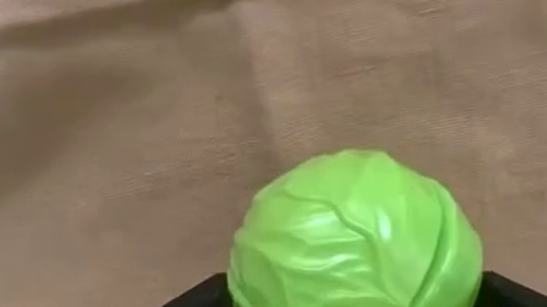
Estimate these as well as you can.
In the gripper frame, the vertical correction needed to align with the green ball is 1.7 centimeters up.
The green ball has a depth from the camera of 8.5 centimeters.
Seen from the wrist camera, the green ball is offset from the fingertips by 0.3 centimeters left.
